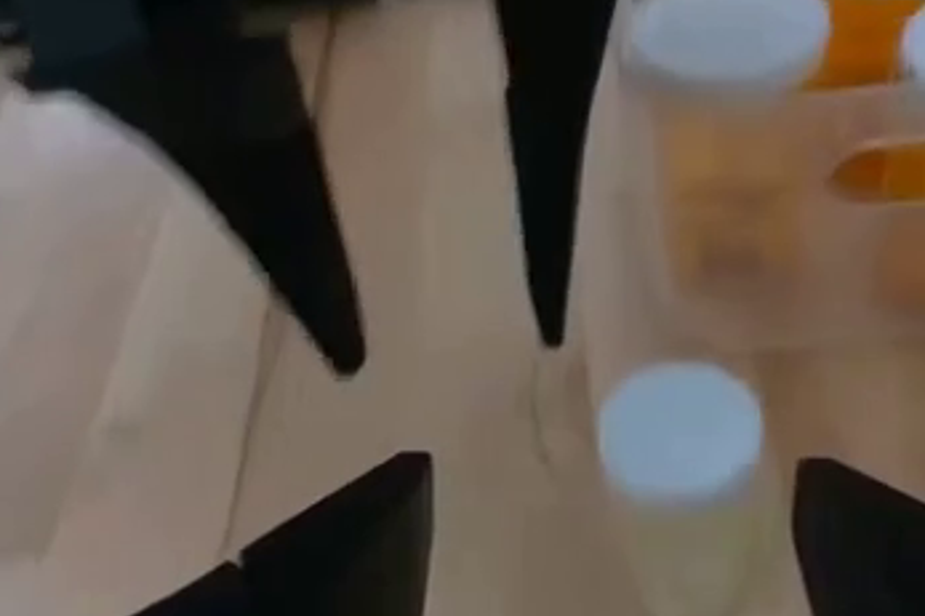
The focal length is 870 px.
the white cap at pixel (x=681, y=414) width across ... 2.7 cm
